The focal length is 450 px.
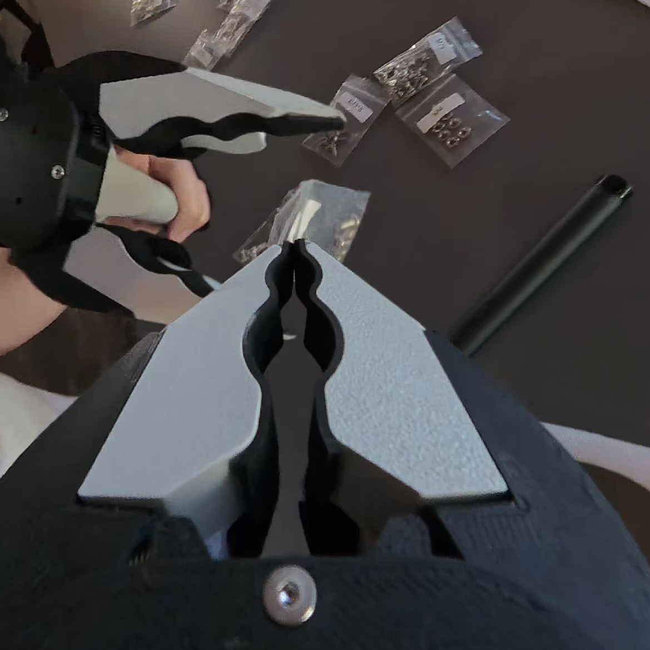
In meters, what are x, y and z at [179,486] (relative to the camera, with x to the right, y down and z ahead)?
(-0.021, 0.023, 0.067)

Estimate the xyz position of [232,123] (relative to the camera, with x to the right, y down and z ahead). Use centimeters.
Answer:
(-3.6, -7.8, 16.3)

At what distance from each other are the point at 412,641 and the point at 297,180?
29.6 cm

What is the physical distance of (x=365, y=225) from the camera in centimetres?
28.2

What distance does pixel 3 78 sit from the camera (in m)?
1.59

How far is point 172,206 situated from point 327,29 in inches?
8.26

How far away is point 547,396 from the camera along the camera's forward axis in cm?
22.6

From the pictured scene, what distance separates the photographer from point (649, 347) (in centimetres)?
21.3

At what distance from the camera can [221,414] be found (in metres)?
0.08

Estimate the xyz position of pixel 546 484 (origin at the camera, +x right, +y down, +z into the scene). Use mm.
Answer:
(32, 23, 70)

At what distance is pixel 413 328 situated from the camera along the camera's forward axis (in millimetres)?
98

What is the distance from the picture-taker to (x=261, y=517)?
0.27 metres

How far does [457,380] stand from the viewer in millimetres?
87

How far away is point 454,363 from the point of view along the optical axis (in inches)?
3.54
